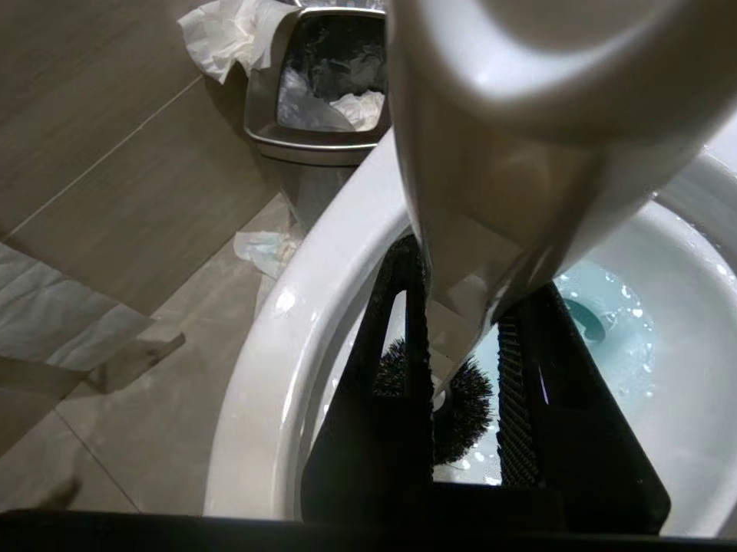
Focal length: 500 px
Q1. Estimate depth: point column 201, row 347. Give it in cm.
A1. Estimated at 76.6cm.

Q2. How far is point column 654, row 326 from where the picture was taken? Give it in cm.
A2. It's roughly 41.4cm from the lens.

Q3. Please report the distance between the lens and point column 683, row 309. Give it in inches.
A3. It's roughly 15.1in from the lens.

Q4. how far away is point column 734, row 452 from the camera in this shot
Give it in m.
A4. 0.314m from the camera.

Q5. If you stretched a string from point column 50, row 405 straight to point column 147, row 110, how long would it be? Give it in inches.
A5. Somewhere around 18.7in.

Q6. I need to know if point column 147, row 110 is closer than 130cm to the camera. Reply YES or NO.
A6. YES

